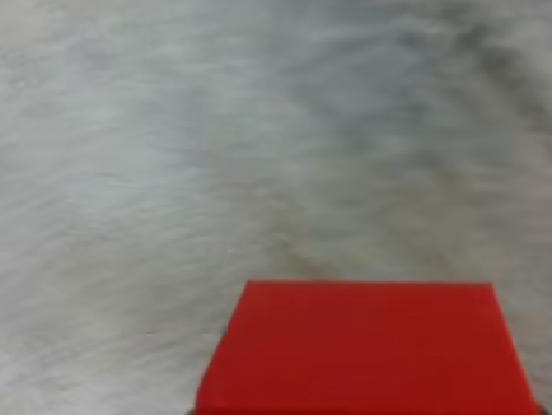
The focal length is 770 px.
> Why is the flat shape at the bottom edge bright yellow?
It's red, not yellow.
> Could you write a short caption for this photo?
A plain red shape stands out against a blurred grey surface.
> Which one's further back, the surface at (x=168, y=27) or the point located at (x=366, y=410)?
surface at (x=168, y=27)
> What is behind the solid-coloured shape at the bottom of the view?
A blurry, mottled grey surface is behind it.
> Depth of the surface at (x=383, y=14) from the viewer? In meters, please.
0.181
